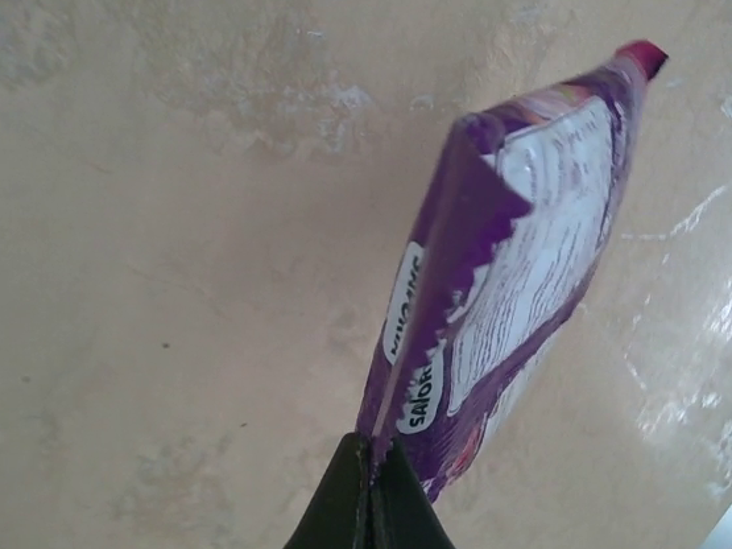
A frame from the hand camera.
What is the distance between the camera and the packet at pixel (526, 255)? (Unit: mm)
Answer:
roughly 90 millimetres
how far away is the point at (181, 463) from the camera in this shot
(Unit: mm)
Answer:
roughly 394 millimetres
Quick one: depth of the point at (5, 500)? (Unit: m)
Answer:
roughly 0.45 metres
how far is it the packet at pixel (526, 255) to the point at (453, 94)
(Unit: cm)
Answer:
roughly 23 centimetres
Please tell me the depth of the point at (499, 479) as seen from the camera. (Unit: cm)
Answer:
roughly 33 centimetres
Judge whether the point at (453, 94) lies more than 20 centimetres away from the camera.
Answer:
yes
